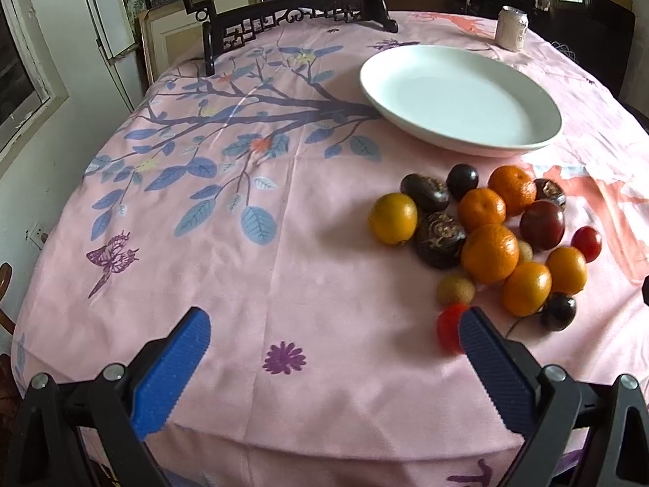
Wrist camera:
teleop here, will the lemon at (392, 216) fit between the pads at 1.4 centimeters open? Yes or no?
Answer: No
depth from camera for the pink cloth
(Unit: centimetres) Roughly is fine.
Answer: Approximately 26 centimeters
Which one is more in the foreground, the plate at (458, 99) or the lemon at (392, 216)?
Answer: The lemon
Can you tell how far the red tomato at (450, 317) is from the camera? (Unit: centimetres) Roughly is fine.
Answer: Approximately 16 centimeters
